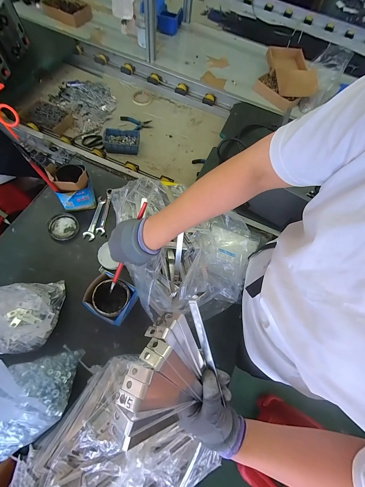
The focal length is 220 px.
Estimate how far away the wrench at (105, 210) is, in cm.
72.7
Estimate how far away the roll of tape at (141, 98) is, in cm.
109.8
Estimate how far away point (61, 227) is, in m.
0.679
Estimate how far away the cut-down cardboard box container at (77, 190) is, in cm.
68.1
